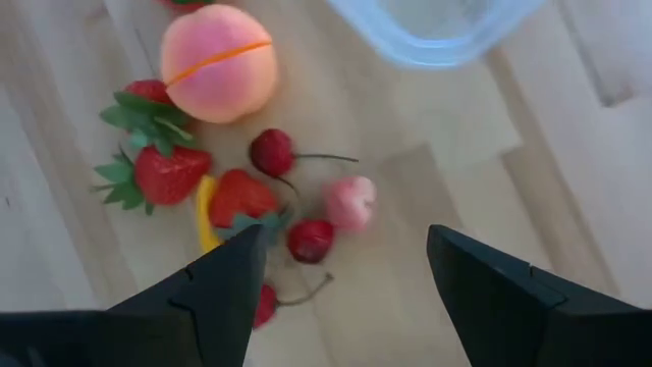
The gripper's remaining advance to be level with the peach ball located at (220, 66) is 0.050 meters.
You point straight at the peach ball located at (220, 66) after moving 0.054 meters left and 0.052 meters up.
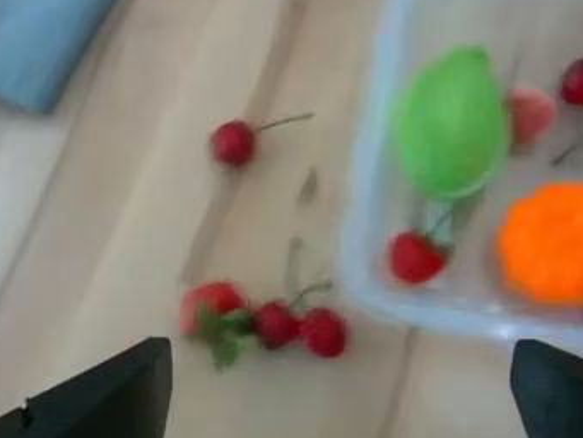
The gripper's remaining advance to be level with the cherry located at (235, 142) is 0.191 meters.
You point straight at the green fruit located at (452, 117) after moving 0.056 meters right and 0.034 meters up.
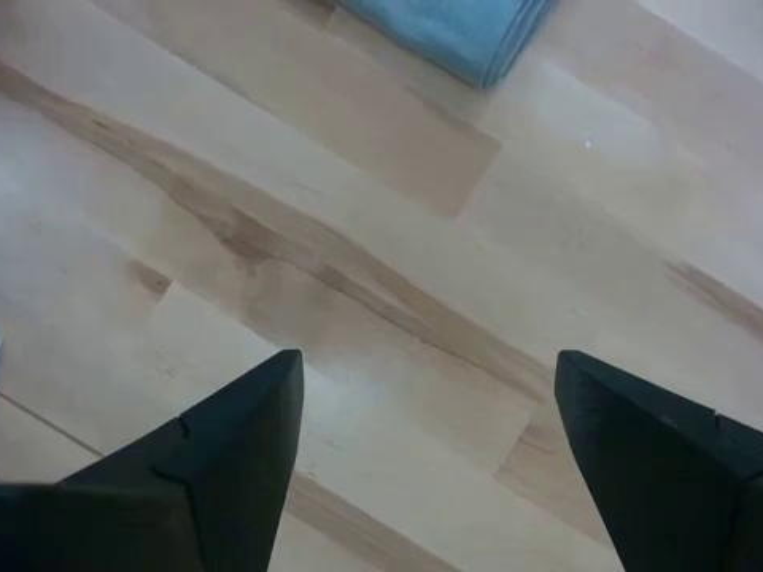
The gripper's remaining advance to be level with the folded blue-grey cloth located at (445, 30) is 0.148 meters.
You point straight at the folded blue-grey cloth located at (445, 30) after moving 0.011 meters right and 0.079 meters up.
